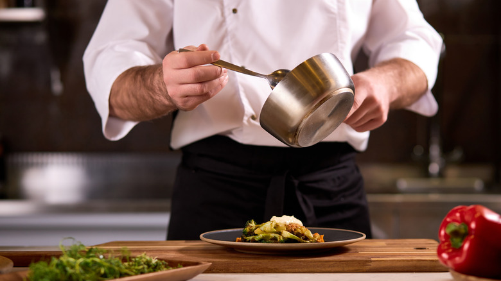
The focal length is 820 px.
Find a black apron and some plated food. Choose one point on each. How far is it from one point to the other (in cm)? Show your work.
Black apron: at (265, 188), depth: about 162.3 cm
Plated food: at (279, 231), depth: about 133.8 cm
Difference across the image: about 5.8 cm
Depth difference = 162.3 - 133.8 = 28.5 cm
Distance = sqrt(difference across the image^2 + depth difference^2) = sqrt(5.8^2 + 28.5^2) = 29.1 cm
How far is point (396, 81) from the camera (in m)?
1.602
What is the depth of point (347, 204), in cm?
169.2
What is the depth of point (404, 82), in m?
1.629
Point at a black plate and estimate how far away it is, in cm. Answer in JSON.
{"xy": [283, 247], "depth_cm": 127.6}
